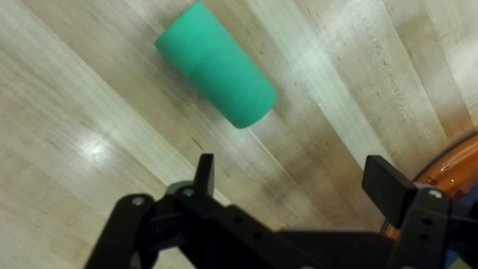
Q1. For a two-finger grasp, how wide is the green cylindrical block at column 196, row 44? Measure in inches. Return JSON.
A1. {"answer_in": 1.4}

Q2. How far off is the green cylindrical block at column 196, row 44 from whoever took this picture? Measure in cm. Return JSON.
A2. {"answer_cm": 15.0}

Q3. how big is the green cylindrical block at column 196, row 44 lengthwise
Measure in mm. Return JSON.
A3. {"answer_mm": 73}

